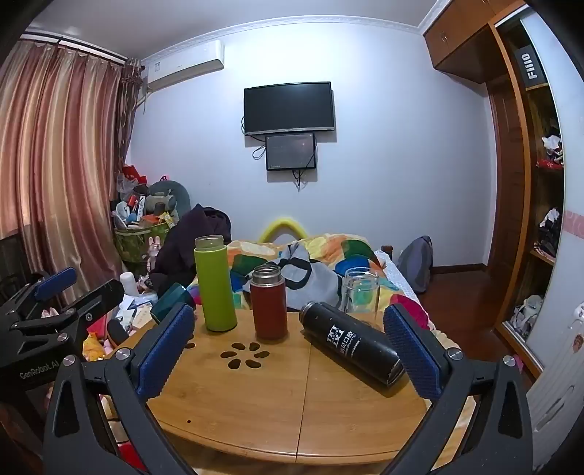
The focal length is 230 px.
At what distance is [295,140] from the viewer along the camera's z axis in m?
1.676

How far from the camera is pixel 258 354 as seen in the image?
0.341m

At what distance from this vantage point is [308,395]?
249 millimetres

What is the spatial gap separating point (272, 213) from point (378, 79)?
1.571 m

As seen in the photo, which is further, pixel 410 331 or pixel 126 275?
pixel 126 275

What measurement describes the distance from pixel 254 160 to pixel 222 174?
1.037 ft

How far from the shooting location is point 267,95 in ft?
5.217

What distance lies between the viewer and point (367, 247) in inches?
40.81

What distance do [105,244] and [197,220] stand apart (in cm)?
119.6

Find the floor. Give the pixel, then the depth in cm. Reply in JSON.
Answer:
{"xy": [460, 292], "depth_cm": 154.1}

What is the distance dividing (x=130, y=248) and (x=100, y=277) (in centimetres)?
38.7

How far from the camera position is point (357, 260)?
0.940 m

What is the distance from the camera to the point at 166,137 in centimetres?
183.7

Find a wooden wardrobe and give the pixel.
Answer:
[511,145]

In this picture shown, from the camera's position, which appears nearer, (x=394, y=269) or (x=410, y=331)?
(x=410, y=331)

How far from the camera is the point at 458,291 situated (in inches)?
61.13

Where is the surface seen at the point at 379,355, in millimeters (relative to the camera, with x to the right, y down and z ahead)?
(121, 146, 249)

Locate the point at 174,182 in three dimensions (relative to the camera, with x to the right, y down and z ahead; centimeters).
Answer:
(-103.9, -55.5, 186.2)

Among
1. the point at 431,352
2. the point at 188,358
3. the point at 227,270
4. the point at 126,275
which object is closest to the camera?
the point at 431,352

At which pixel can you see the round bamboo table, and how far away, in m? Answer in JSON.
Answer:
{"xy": [277, 409], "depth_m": 0.227}
